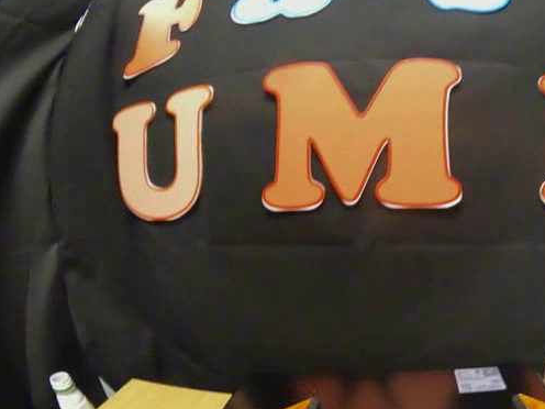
the spot at 159,312 or the spot at 345,90 nearer camera	spot at 345,90
the spot at 143,286 or the spot at 544,261 nearer camera	spot at 544,261
the spot at 346,161 / the spot at 395,202 distance (millimetres)	116
depth at the spot at 395,202 (millimetres)	572
